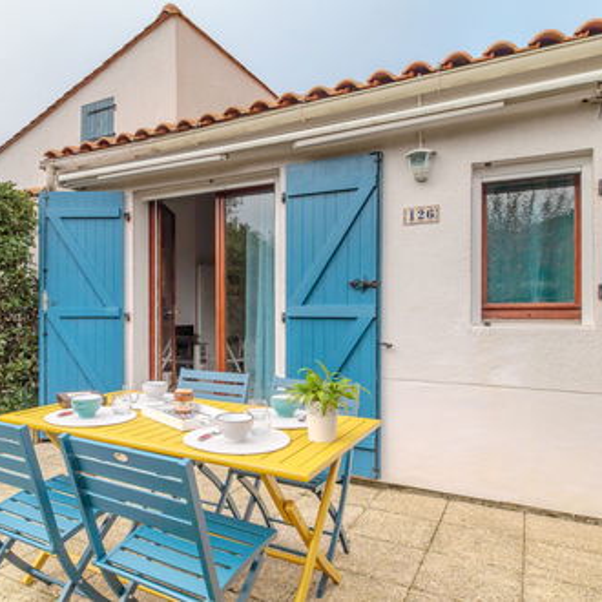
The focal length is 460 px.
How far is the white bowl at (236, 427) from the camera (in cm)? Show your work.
Opposite edges: (215, 421), (253, 421)
Actual size ≈ 15.0 cm
Size in the image = 253 − 215 = 38 px
Depth = focal length × actual size ÷ size in the image = 460 × 15.0 ÷ 38 = 181.6 cm
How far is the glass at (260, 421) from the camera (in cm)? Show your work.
Opposite edges: (259, 405), (259, 433)
Actual size ≈ 12.8 cm
Size in the image = 433 − 405 = 28 px
Depth = focal length × actual size ÷ size in the image = 460 × 12.8 ÷ 28 = 210.3 cm
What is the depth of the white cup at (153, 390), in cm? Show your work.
Opposite edges: (141, 390), (168, 390)
Actual size ≈ 14.9 cm
Size in the image = 168 − 141 = 27 px
Depth = focal length × actual size ÷ size in the image = 460 × 14.9 ÷ 27 = 253.9 cm
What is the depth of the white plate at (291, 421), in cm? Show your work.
Opposite edges: (271, 420), (305, 420)
Actual size ≈ 15.8 cm
Size in the image = 305 − 271 = 34 px
Depth = focal length × actual size ÷ size in the image = 460 × 15.8 ÷ 34 = 213.8 cm
